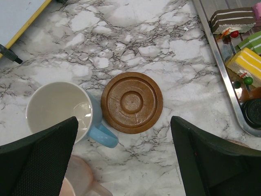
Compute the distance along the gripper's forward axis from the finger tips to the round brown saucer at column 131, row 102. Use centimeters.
9.8 cm
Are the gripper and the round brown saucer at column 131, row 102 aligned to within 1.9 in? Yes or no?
no
